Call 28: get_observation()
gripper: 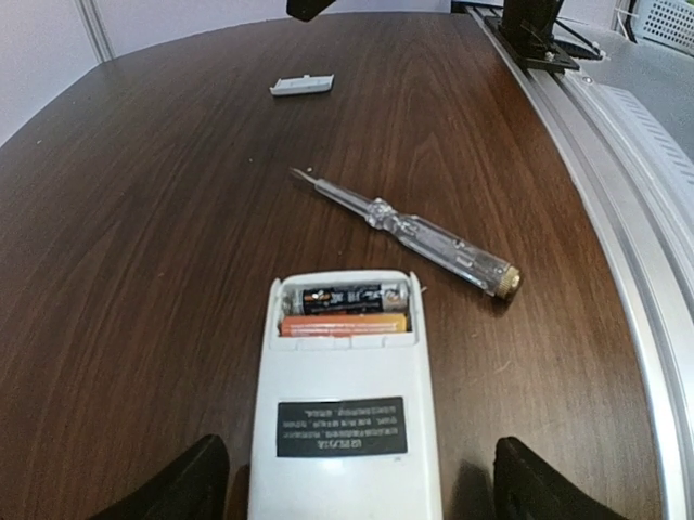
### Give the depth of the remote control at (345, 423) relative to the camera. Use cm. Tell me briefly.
Maybe 9.7 cm.

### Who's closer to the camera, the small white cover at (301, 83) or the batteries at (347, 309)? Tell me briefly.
The batteries, I think.

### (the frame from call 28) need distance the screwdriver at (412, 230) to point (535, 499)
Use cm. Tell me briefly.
My estimate is 11.5 cm.

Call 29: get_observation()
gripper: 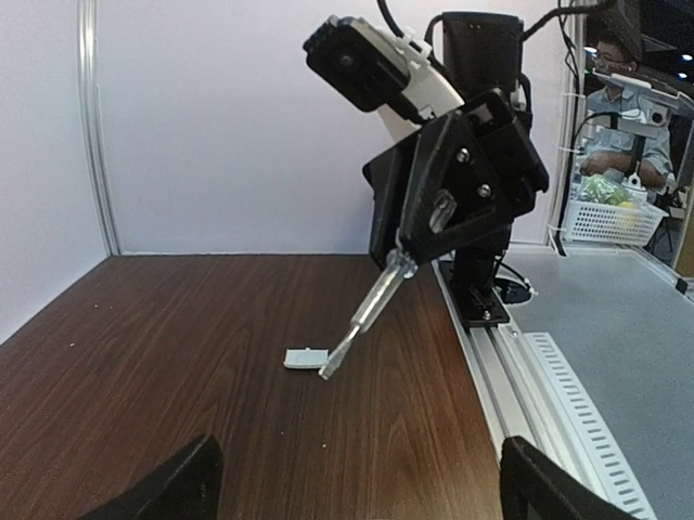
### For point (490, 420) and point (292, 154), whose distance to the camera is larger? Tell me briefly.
The more distant is point (292, 154).

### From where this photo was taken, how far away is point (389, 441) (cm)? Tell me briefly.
Roughly 30.5 cm from the viewpoint.

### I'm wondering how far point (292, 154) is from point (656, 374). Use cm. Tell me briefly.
I'd say 69.5 cm.

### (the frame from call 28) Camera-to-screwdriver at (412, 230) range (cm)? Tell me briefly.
Its depth is about 15.6 cm.

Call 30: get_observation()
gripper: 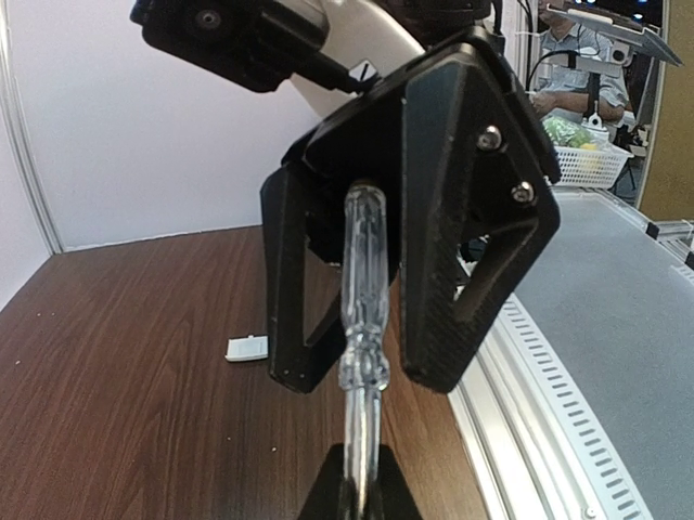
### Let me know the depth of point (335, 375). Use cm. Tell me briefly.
Depth: 33.7 cm.

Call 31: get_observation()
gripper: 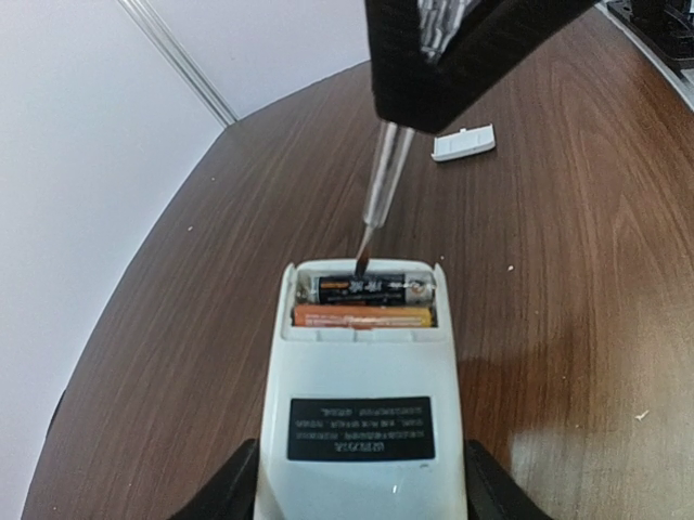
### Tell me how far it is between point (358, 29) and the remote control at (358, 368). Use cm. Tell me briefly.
approx 59.6 cm

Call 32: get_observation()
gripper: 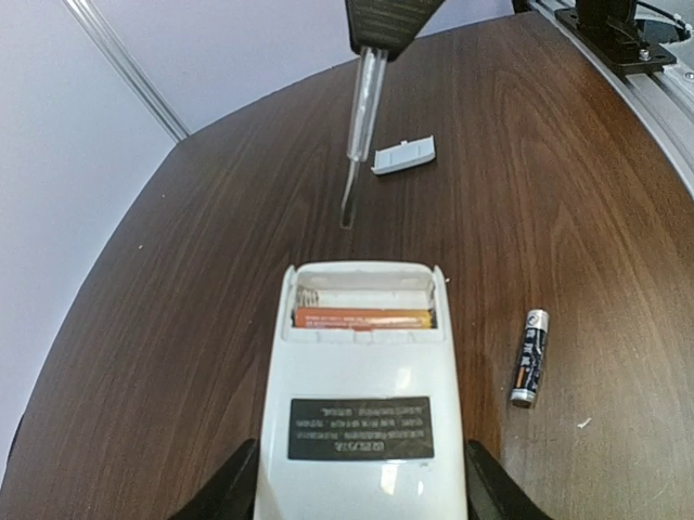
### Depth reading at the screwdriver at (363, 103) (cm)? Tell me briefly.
It's 10.0 cm away.

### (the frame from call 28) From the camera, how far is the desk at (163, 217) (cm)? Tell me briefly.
Somewhere near 18.8 cm.

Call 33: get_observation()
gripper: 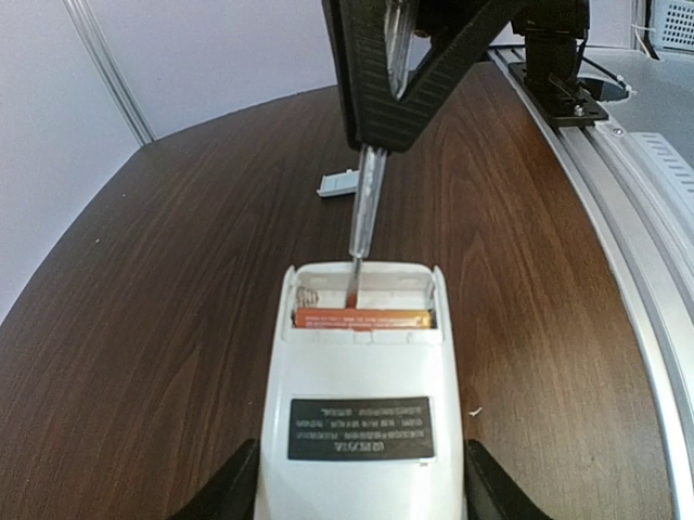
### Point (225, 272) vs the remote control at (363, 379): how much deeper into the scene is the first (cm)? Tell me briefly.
Point (225, 272) is 18.3 cm farther back.

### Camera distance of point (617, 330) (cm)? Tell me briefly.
16.0 cm from the camera.

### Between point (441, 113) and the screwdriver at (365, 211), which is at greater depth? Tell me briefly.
I'd go with point (441, 113).

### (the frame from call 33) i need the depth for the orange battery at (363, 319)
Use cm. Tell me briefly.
It's 11.1 cm away.

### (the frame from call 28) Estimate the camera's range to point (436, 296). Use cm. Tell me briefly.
I'd estimate 14.3 cm.

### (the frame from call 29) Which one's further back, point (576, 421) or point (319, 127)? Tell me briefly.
That would be point (319, 127).

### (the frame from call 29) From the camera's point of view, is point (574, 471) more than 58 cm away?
nope

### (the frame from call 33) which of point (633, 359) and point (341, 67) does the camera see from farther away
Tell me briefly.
That would be point (633, 359).

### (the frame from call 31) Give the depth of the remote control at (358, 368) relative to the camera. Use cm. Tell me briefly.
That's 9.7 cm.

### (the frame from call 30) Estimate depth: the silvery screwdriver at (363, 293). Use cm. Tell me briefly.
Approximately 9.5 cm.

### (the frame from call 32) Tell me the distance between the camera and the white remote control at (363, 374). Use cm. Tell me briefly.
I'd say 9.6 cm.

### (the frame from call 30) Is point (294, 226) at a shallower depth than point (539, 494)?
yep

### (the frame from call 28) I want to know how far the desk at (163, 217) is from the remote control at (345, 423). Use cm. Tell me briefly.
Best guess: 15.9 cm.

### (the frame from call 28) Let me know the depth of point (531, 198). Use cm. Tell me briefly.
Roughly 17.5 cm from the viewpoint.

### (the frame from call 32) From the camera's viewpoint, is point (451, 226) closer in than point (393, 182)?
yep

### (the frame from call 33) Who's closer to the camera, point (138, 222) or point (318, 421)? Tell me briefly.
Point (318, 421), by the look of it.

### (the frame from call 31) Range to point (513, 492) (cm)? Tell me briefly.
About 6.4 cm.

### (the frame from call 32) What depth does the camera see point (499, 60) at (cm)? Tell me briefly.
Close to 32.0 cm.

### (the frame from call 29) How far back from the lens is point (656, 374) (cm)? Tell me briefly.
34.1 cm, roughly.

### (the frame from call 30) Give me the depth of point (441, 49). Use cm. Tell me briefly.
Point (441, 49) sits about 10.0 cm away.

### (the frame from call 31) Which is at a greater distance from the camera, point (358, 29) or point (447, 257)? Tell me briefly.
It would be point (358, 29).

